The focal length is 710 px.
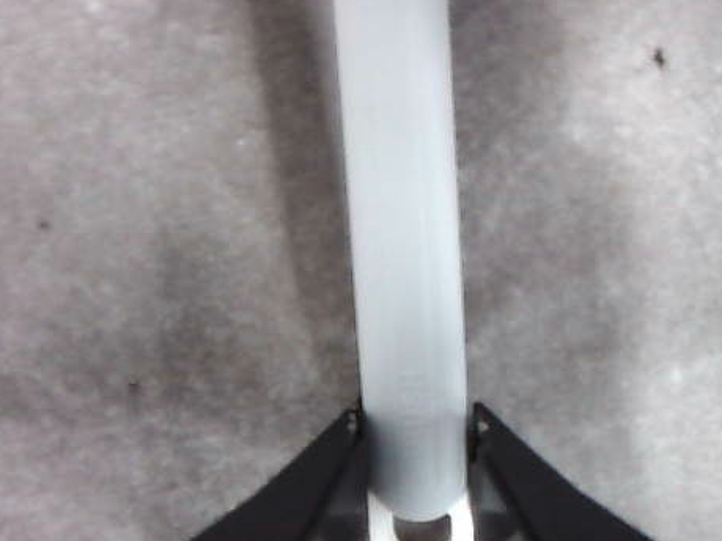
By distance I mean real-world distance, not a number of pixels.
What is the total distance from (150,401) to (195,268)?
26mm

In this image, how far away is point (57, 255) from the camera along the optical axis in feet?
0.444

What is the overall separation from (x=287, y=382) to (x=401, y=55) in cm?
6.2

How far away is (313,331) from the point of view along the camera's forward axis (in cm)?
13.4

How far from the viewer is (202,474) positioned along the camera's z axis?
134 mm

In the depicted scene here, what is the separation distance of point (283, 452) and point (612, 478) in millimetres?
62

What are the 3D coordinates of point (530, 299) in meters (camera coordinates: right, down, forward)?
(0.032, 0.005, 0.133)

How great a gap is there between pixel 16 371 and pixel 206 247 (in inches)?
1.61

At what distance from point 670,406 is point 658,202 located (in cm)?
3.9

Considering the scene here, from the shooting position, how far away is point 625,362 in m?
0.132

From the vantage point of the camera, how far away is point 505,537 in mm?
97

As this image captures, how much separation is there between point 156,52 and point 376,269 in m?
0.059

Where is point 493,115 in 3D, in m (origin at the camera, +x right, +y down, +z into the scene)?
(0.025, -0.029, 0.133)

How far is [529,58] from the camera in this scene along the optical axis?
13.2 cm

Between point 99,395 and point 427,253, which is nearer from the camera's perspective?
point 427,253

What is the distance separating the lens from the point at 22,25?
13.5cm

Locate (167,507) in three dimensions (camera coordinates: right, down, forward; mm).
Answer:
(-35, 44, 135)

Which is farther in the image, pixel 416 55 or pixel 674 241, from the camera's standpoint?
pixel 674 241

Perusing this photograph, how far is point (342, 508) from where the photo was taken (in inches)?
4.10

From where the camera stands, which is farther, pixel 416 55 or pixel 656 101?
pixel 656 101

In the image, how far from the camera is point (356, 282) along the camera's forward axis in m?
0.117
